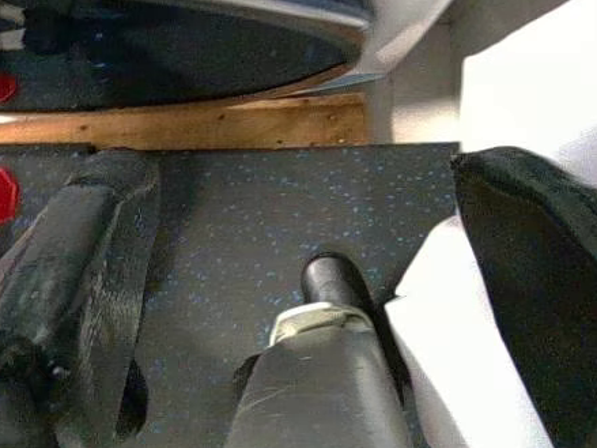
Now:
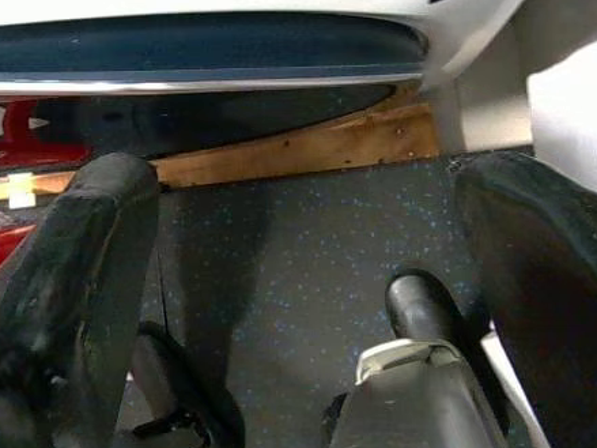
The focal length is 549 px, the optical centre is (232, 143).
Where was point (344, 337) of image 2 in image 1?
[257, 313]
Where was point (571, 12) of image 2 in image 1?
[506, 18]
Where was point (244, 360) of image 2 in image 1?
[154, 330]
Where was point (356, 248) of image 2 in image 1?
[279, 227]
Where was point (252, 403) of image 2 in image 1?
[158, 374]
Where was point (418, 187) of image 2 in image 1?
[345, 172]
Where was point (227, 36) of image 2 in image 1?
out of view
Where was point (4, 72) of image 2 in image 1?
out of view
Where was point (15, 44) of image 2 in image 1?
out of view
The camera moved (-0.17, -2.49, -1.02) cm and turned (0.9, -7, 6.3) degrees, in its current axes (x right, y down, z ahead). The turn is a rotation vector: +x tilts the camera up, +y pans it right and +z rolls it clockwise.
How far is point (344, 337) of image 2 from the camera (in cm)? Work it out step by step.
Same point in image 1: (257, 313)
Lens distortion: small
Corrected for the turn = (257, 313) rotated by (-0.9, 7, -6.3) degrees = (345, 318)
Disparity in y = 318 - 337 = -19 px
Pixels from centre = 318 - 143 = 175 px
Depth = (focal length * move down - pixels from centre * move ahead) / disparity = (549 * (-2.49) - 175 * (-1.02)) / (-19) = (-1367.01 - (-178.5)) / (-19) = -1188.51 / (-19) = 62.6 cm
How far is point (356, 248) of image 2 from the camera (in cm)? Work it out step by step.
Same point in image 1: (279, 227)
Lens distortion: small
Corrected for the turn = (279, 227) rotated by (-0.9, 7, -6.3) degrees = (357, 228)
Disparity in y = 228 - 248 = -20 px
Pixels from centre = 228 - 143 = 85 px
Depth = (focal length * move down - pixels from centre * move ahead) / disparity = (549 * (-2.49) - 85 * (-1.02)) / (-20) = (-1367.01 - (-86.7)) / (-20) = -1280.31 / (-20) = 64.0 cm
